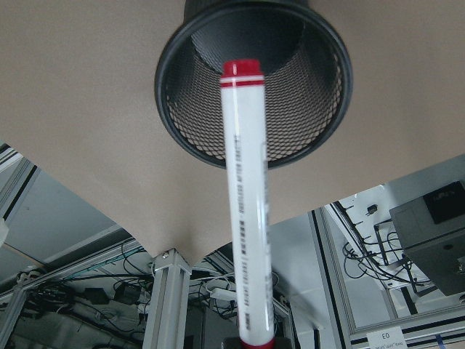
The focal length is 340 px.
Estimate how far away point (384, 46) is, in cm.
25.0
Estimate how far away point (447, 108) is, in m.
0.29
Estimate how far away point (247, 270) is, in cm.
11.9
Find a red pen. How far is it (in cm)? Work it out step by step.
Pixel: (248, 203)
Endpoints: (229, 205), (266, 203)
Apparent span = √((266 − 229)² + (205 − 203)²) = 37 px
Physical span ≈ 1.2 cm
Distance from the camera = focal length × physical span / apparent span = 340 × 1.2 / 37 = 11.0 cm
